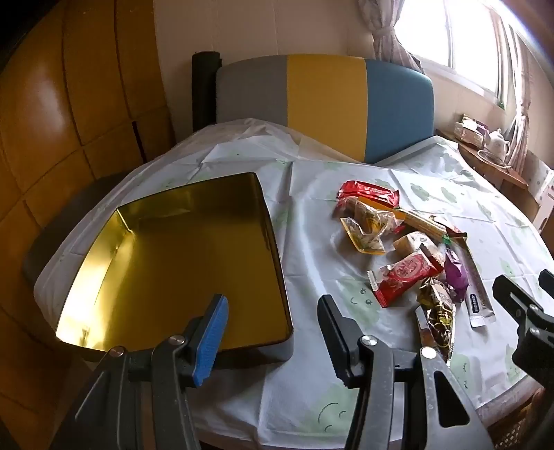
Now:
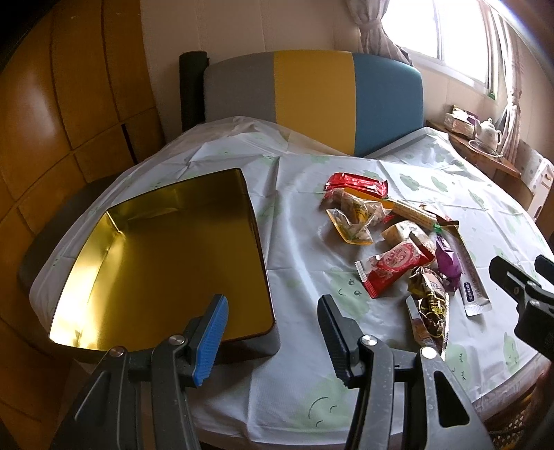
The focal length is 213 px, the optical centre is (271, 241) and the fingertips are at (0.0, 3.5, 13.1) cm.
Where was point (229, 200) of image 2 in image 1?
[242, 204]
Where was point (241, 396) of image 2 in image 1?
[253, 401]
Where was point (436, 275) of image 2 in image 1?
[444, 286]
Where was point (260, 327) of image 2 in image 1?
[276, 335]
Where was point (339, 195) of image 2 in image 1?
[353, 203]
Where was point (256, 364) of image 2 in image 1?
[268, 369]
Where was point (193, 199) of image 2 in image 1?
[206, 202]
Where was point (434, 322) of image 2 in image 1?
[441, 332]
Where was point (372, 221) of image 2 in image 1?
[385, 231]
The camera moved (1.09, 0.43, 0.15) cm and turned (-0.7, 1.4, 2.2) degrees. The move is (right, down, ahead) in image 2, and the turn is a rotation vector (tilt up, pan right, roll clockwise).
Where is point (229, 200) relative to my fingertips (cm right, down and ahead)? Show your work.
In image 1: (242, 204)
Lens distortion: small
Without the rotation = (242, 204) rotated by (0.7, -1.4, -2.2) degrees = (235, 202)
Shift in x = 235 - 229 = 6 px, too small to triangulate
Depth by eye: about 34.2 cm
Right of the camera: about -7.1 cm
Down from the camera: about -6.8 cm
From the fingertips = (right, down, depth) - fingertips = (-7.1, -6.8, 34.2) - (0.0, 3.5, 13.1) = (-7.1, -10.3, 21.1) cm
Would the fingertips close on that exact spot? no
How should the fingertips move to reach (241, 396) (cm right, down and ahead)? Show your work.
In image 1: (253, 401)
Lens distortion: too large to triangulate
Depth by eye: about 14.4 cm
Right of the camera: about -2.5 cm
Down from the camera: about 13.1 cm
From the fingertips = (right, down, depth) - fingertips = (-2.5, 13.1, 14.4) - (0.0, 3.5, 13.1) = (-2.5, 9.6, 1.3) cm
Would the fingertips close on that exact spot? no
